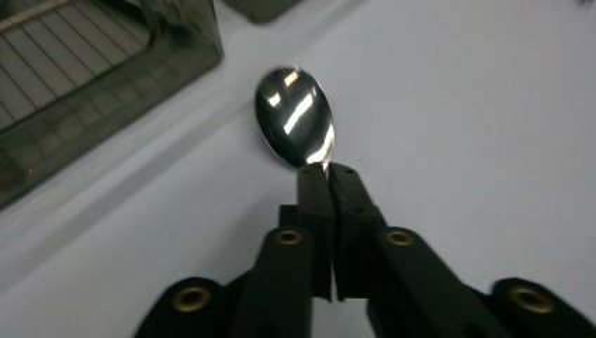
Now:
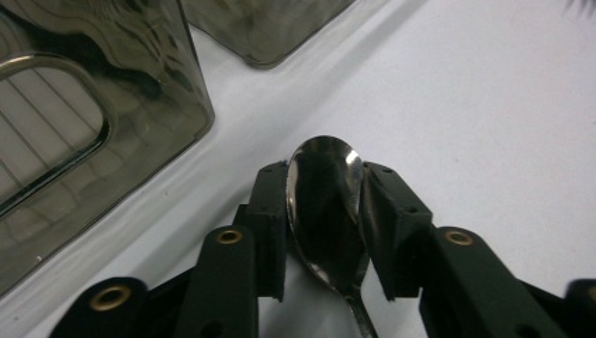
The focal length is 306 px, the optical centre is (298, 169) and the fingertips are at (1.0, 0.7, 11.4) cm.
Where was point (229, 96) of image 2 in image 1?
[234, 42]
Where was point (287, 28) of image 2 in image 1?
out of view
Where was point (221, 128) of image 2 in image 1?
[228, 63]
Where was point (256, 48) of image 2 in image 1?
[256, 8]
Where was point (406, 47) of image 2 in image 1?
[374, 11]
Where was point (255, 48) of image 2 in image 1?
[255, 8]
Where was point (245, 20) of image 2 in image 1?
out of view
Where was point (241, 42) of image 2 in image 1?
[245, 3]
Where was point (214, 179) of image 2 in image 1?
[222, 97]
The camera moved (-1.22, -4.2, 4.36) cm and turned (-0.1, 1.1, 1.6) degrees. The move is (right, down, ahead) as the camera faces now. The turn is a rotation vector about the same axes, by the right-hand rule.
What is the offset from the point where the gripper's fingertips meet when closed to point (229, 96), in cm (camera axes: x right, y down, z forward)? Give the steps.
Match in image 1: (234, 42)
Lens distortion: small
Corrected for the turn = (234, 42) rotated by (0.1, -1.1, -1.6) degrees = (224, 43)
Disparity in y = 43 − 96 = -53 px
Pixels from centre = 43 − 169 = -126 px
Depth = (focal length × move down − pixels from centre × move ahead) / disparity = (306 × (-4.2) − (-126) × 4.36) / (-53) = (-1285.2 − (-549.36)) / (-53) = -735.84 / (-53) = 13.9 cm
Right of the camera = (x − centre x) × depth / focal length = (229 − 298) × 13.9 / 306 = -3.1 cm
Down from the camera = (y − centre y) × depth / focal length = (96 − 169) × 13.9 / 306 = -3.3 cm
Offset = (right, down, depth) − fingertips = (-3.1, -3.3, 13.9) − (1.0, 0.7, 11.4) = (-4.1, -4.0, 2.5) cm
Would the fingertips close on that exact spot? no
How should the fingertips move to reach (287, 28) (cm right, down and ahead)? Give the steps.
Match in image 1: out of view, so can't triangulate
Estimated depth ≈ 13.3 cm
Right of the camera = (x − centre x) × depth / focal length = (287 − 298) × 13.3 / 306 = -0.5 cm
Down from the camera = (y − centre y) × depth / focal length = (28 − 169) × 13.3 / 306 = -6.1 cm
Offset = (right, down, depth) − fingertips = (-0.5, -6.1, 13.3) − (1.0, 0.7, 11.4) = (-1.5, -6.8, 1.9) cm
Would the fingertips close on that exact spot? no
